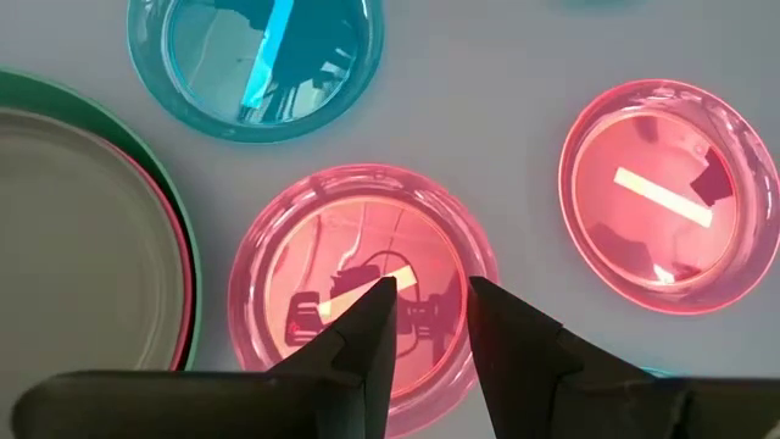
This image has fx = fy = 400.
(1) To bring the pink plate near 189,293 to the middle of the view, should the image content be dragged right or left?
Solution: Right.
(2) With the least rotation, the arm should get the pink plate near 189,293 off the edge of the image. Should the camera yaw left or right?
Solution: Right.
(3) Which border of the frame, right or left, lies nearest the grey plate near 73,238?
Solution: Left.
